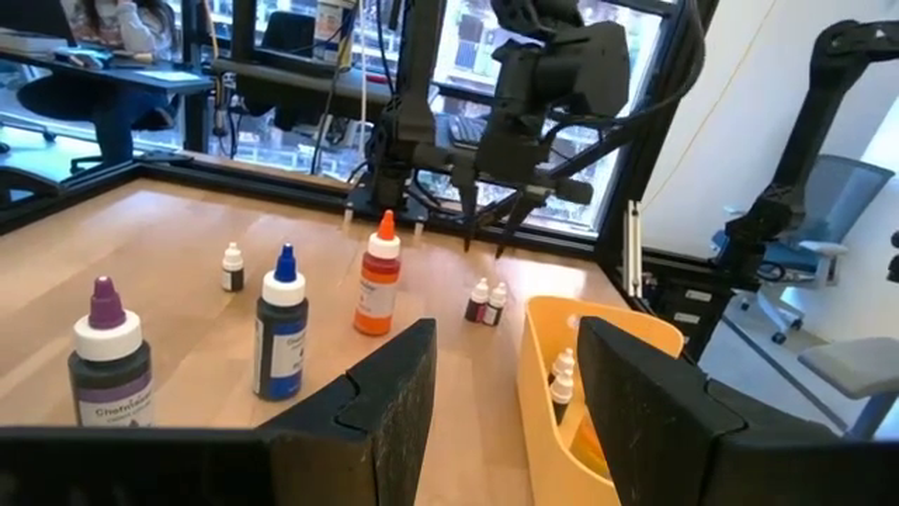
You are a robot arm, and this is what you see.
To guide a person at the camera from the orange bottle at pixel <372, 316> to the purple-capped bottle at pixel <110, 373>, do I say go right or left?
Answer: left
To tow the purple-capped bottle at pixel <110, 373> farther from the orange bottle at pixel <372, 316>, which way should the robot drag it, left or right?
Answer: left
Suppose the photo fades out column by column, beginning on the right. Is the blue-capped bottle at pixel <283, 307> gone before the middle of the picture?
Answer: no
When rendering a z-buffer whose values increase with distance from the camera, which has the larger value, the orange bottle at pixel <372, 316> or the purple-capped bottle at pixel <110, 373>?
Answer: the orange bottle
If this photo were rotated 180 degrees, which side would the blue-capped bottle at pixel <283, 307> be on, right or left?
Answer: right
